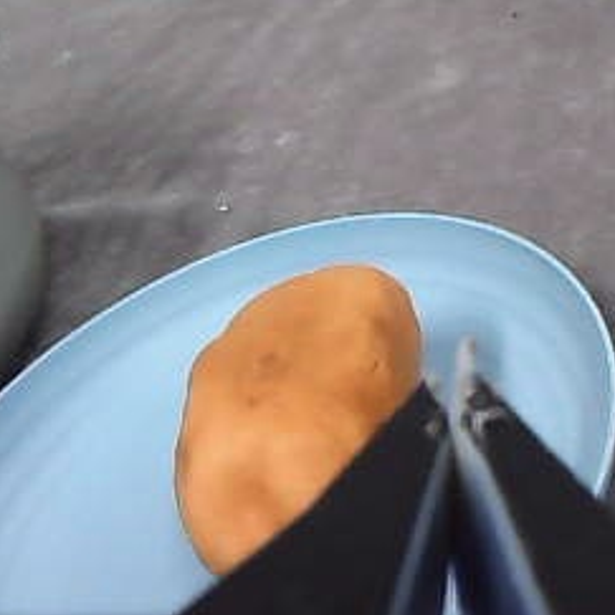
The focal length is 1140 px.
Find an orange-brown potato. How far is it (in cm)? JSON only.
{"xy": [315, 360], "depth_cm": 26.9}
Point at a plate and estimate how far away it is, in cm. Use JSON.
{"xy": [44, 520], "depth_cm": 32.1}
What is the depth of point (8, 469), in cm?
33.3
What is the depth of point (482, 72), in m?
0.492
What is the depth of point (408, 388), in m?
0.279
